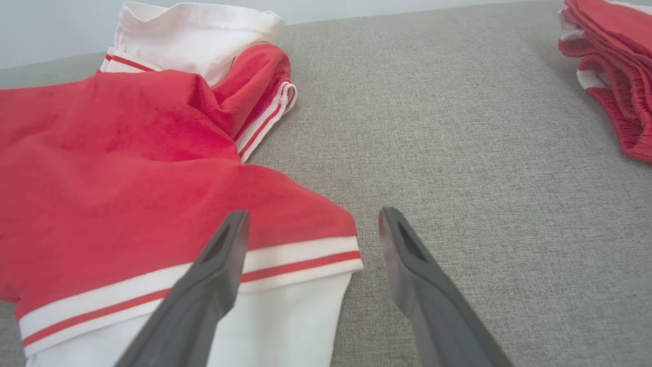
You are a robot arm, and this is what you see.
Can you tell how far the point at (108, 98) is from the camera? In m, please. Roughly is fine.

0.21m

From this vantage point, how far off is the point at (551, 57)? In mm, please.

269mm

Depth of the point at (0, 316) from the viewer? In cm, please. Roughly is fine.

16cm

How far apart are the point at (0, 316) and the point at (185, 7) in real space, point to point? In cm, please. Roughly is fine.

23cm

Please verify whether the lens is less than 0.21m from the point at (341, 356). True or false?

True

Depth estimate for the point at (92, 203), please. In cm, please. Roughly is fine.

16cm

